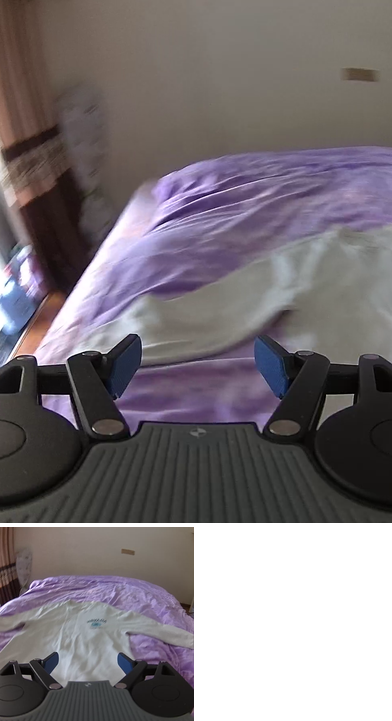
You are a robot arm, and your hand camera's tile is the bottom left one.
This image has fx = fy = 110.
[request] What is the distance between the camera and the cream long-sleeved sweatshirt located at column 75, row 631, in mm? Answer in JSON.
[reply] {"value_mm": 488}
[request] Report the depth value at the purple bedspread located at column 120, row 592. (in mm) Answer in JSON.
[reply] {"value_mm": 867}
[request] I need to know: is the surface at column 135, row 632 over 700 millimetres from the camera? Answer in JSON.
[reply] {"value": false}
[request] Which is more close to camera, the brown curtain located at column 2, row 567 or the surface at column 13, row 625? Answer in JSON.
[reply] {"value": "surface at column 13, row 625"}
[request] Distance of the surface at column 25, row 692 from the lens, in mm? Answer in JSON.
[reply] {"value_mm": 42}
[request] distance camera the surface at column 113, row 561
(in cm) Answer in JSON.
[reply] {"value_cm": 181.6}
